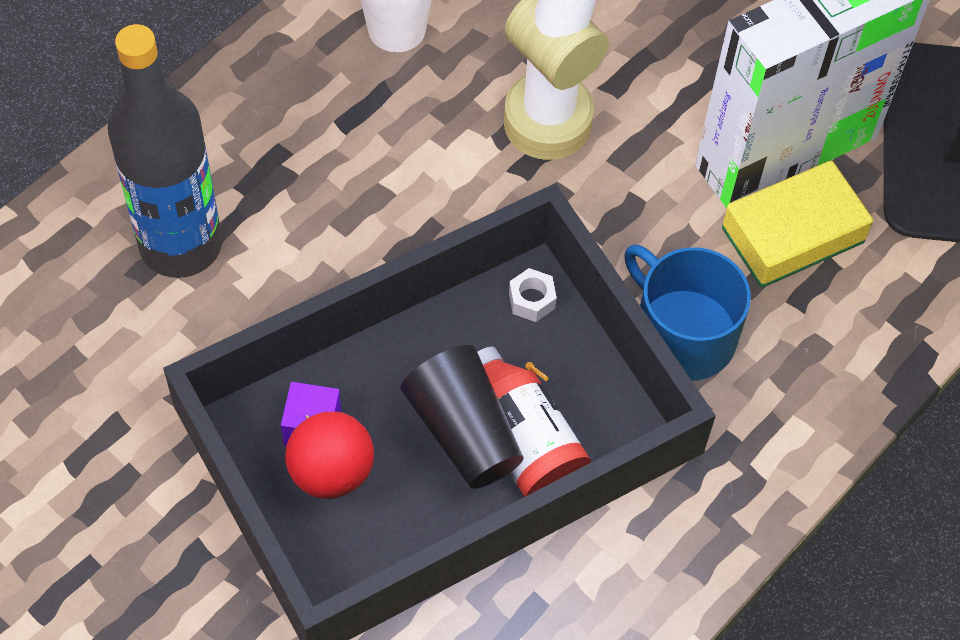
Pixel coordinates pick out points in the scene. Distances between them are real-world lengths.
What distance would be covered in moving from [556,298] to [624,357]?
85 mm

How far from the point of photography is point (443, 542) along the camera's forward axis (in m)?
1.477

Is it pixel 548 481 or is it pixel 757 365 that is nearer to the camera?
pixel 548 481

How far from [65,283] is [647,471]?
21.53 inches

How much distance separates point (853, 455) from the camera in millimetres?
1606

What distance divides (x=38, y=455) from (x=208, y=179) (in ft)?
0.908

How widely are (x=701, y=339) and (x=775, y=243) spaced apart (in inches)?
5.71

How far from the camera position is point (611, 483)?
5.050 feet

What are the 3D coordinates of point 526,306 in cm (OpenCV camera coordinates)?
(4.1, -1.2, 164.1)

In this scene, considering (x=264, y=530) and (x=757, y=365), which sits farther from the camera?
(x=757, y=365)

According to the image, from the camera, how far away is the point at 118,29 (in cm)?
269.5

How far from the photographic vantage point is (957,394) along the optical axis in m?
2.448

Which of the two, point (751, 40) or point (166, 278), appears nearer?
point (751, 40)

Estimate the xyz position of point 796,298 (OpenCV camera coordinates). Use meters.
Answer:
(0.286, -0.019, 1.679)

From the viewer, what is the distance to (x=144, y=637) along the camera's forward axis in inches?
59.50

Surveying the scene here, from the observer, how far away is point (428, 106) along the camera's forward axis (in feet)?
5.801

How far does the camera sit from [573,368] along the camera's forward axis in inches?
64.39
